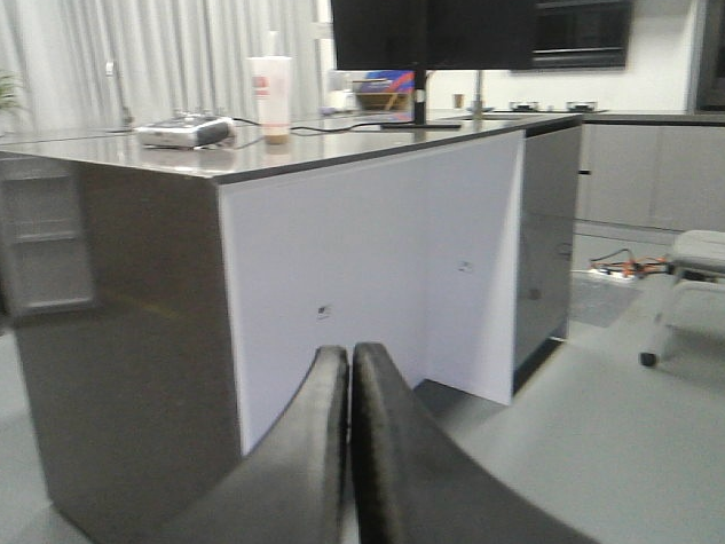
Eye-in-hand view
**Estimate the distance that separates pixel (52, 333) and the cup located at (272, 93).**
0.69m

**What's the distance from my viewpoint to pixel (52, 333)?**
1.20m

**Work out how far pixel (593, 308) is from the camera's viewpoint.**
2.74m

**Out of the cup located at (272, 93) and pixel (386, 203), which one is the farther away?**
Pixel (386, 203)

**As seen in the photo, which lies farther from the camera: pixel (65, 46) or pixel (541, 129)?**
Pixel (65, 46)

